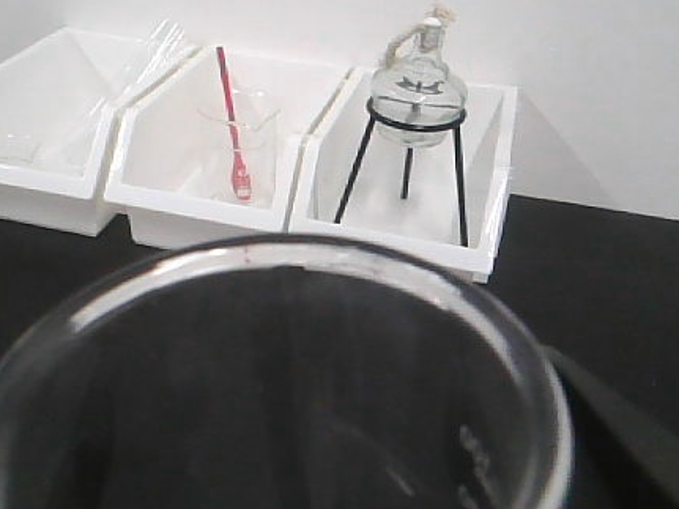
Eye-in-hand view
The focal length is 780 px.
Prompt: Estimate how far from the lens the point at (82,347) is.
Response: 10.7cm.

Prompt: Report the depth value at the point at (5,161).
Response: 70.9cm.

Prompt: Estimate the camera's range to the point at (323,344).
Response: 11.8cm.

